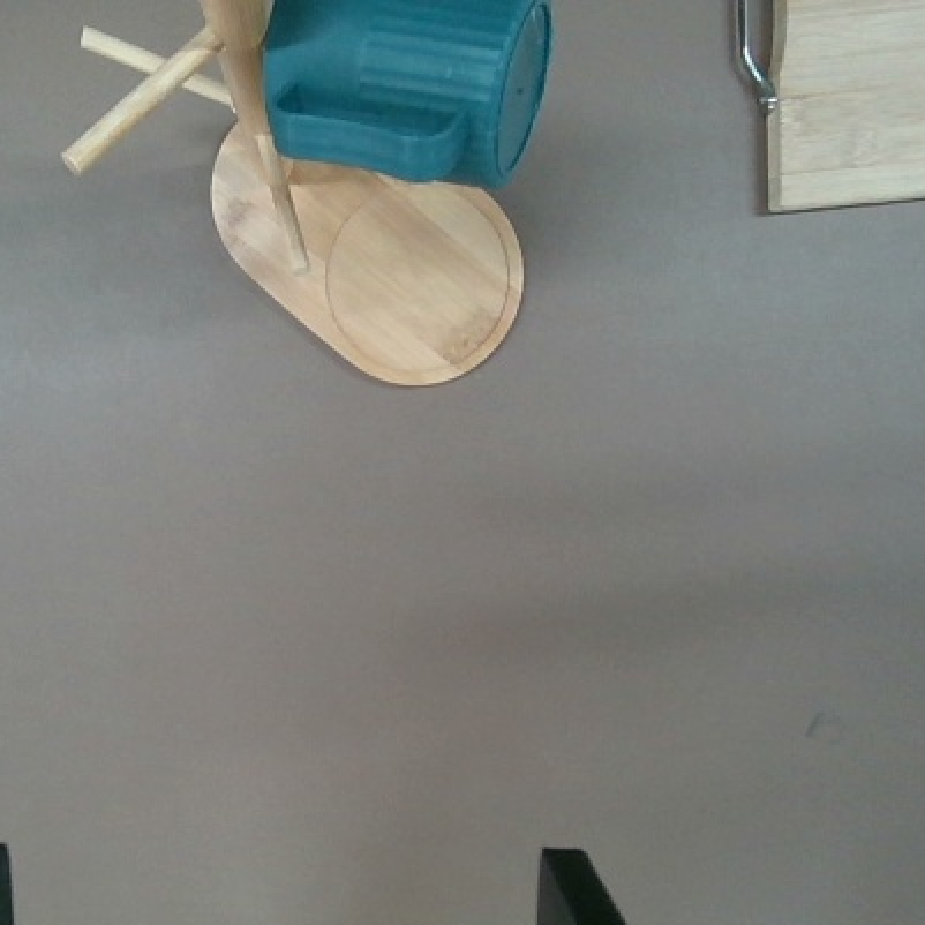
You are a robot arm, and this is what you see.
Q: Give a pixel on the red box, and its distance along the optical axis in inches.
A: There isn't a red box in this view.
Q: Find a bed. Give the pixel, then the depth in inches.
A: The camera can't see the bed from here.
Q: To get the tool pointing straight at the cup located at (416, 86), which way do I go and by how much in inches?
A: Shift 1.7 in right and 8.9 in up.
